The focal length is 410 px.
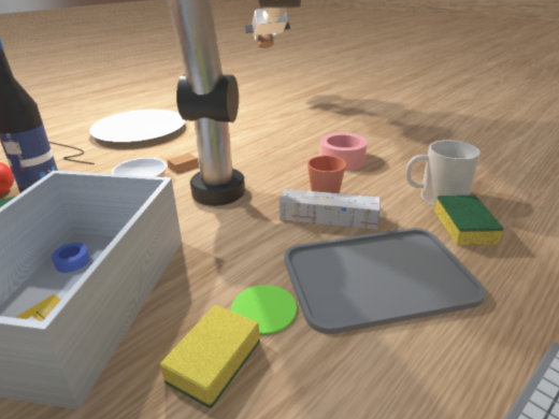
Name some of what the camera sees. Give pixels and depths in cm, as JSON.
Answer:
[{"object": "coaster", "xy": [267, 307], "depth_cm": 55.2}, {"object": "cup", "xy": [326, 178], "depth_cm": 74.3}, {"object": "box", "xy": [330, 208], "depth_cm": 70.6}]

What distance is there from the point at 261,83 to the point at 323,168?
0.859 meters

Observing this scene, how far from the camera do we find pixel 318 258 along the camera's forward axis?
2.101ft

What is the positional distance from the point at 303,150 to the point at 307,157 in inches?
1.53

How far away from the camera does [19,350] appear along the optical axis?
1.306ft

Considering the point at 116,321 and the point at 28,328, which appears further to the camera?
the point at 116,321

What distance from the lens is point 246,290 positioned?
58.0cm

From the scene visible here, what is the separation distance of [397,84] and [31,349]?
55.81 inches

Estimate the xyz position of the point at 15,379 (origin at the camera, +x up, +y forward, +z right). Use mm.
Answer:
(-175, 427, -271)

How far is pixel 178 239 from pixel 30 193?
0.225 meters

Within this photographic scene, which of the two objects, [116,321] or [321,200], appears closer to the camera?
[116,321]

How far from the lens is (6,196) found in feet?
2.728

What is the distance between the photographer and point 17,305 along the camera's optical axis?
56.3cm

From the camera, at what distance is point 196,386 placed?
426 millimetres

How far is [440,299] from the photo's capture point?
562 millimetres

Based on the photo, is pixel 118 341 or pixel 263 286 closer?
pixel 118 341

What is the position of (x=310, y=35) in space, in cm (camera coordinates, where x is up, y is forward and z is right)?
(105.0, 246.4, 18.5)

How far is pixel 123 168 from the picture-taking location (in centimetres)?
88.2
